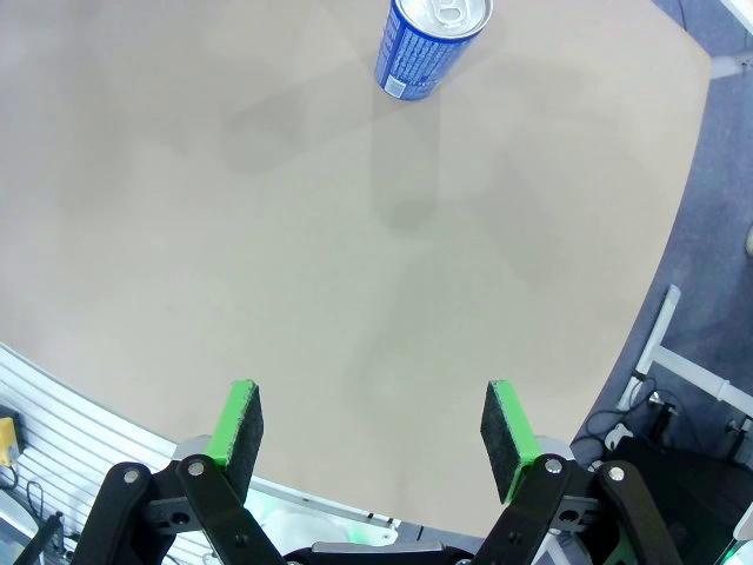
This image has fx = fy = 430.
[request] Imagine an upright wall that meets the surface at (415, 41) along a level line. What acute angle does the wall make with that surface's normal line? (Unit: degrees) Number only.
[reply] 87
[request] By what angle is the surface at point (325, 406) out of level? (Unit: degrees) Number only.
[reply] 0
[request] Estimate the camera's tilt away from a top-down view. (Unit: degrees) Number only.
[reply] 10
